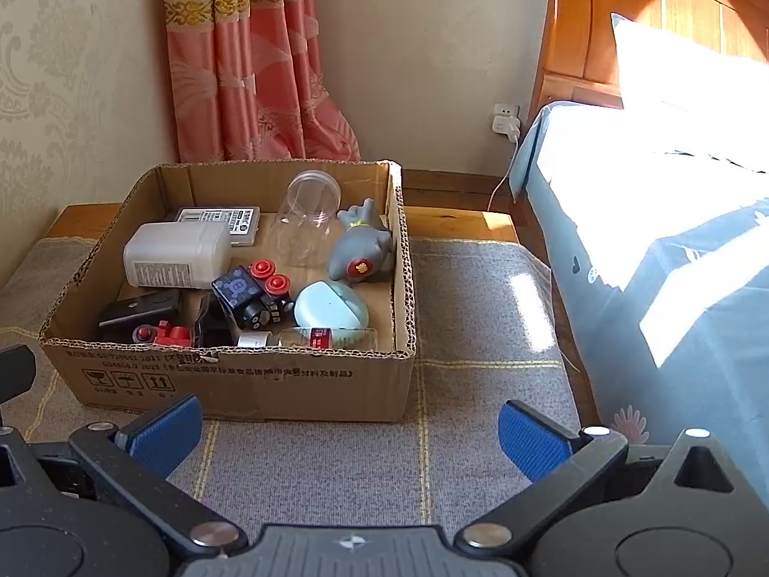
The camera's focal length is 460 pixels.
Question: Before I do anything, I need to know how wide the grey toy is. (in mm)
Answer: 48mm.

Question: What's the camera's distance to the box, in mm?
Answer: 278mm.

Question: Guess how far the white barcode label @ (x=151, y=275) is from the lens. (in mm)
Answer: 359mm.

